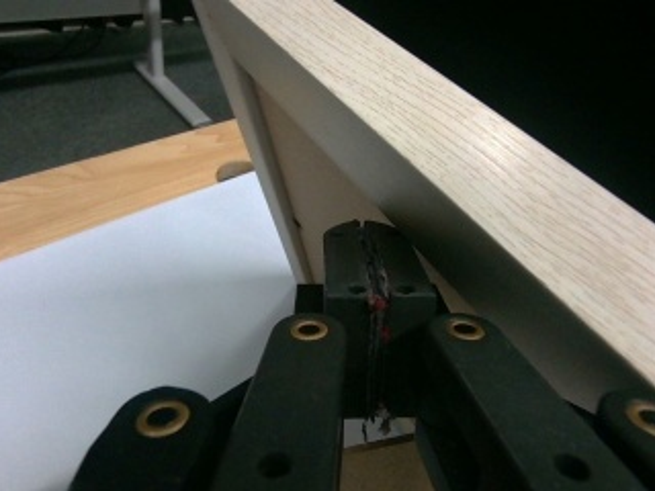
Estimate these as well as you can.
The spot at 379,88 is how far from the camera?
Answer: ~3.6 inches.
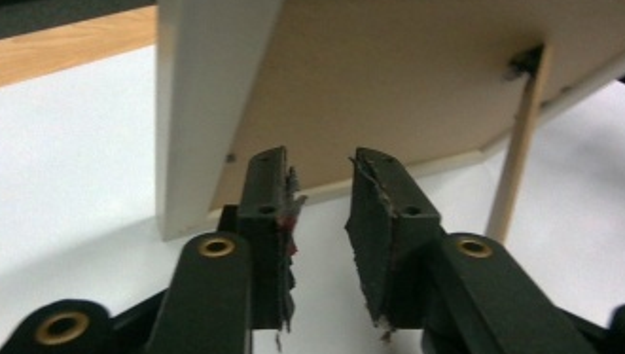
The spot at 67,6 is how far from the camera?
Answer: ~57.7 inches.
